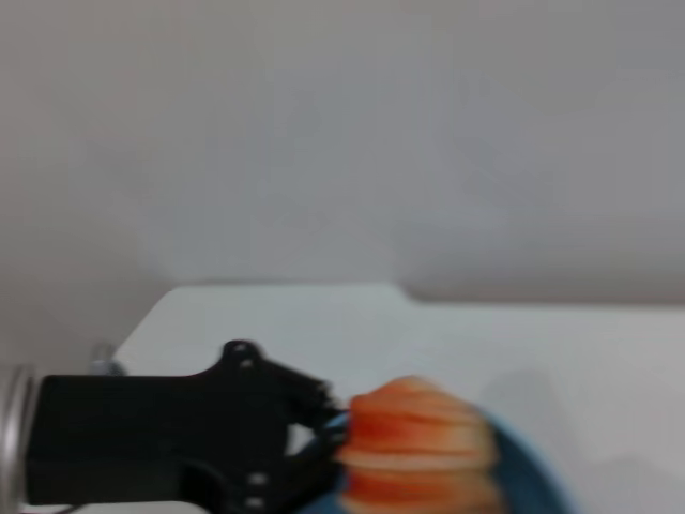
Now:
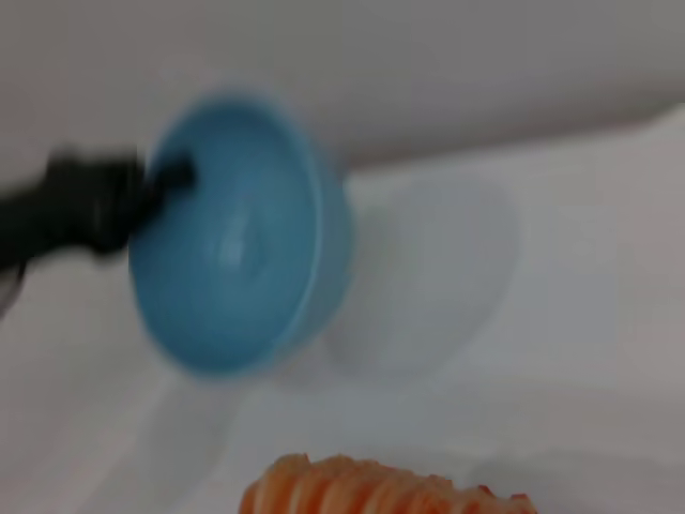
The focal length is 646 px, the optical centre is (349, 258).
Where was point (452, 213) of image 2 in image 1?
[643, 394]
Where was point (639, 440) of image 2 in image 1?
out of view
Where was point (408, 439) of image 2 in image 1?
out of view
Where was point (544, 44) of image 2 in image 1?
out of view
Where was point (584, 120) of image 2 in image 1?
out of view
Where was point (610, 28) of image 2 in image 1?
out of view
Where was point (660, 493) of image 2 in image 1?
out of view
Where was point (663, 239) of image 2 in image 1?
out of view
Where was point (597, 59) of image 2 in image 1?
out of view
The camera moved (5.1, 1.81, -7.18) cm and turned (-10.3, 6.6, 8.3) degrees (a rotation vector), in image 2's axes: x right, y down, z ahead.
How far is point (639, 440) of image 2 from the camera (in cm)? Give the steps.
In image 1: out of view, so can't triangulate
Depth by eye ~ 31.2 cm
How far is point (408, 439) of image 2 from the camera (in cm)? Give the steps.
In image 1: out of view, so can't triangulate
Depth by eye ~ 38.6 cm
